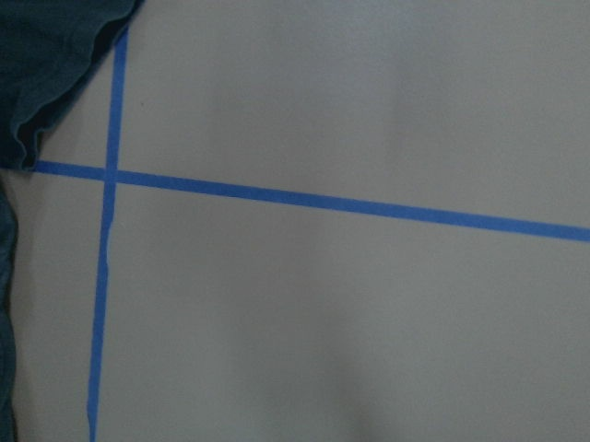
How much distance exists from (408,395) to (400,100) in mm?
225

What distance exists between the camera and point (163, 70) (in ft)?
1.068

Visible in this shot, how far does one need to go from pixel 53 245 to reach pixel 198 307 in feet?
0.421

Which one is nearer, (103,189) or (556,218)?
(556,218)

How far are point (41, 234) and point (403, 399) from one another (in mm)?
316

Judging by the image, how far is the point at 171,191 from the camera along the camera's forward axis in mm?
332

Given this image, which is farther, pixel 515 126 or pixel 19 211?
pixel 19 211

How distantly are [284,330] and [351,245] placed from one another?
0.085 m

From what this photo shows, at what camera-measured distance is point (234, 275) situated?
0.334 metres

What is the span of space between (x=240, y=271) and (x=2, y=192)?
0.664 ft

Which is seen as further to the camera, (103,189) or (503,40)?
(103,189)

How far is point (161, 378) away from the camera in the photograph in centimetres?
34.5

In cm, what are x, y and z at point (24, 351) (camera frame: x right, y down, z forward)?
(-22.5, 10.9, 35.2)

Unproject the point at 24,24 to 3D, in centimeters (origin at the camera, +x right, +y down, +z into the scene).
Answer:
(-21.2, -15.2, 33.0)

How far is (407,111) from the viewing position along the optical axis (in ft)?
1.028

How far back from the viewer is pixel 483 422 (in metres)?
0.328

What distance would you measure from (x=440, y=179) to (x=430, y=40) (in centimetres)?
10.0

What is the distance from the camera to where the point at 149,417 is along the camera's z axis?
0.349 meters

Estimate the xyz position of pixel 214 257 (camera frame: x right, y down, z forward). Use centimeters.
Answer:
(-6.4, 3.0, 33.4)

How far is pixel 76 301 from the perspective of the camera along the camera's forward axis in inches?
13.60

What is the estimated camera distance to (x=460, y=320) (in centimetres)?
32.3
